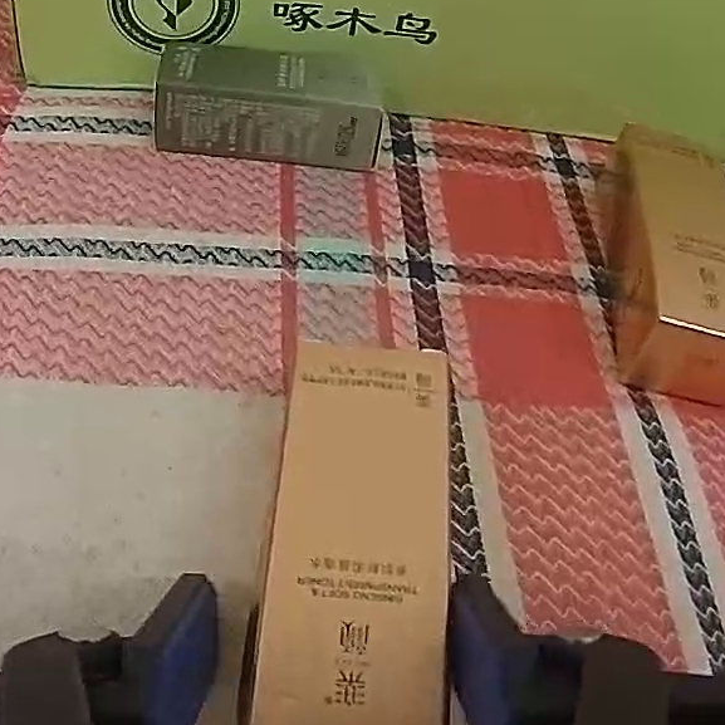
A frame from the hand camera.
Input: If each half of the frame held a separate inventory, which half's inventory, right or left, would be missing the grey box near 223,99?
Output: Right
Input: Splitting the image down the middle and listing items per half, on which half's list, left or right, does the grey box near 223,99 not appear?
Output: Right
